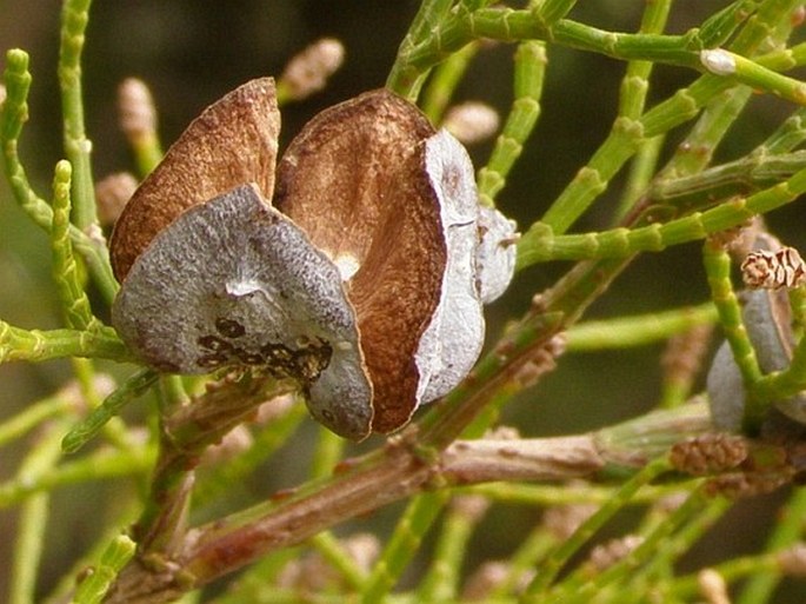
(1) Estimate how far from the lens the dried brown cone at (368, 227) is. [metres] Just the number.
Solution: 0.10
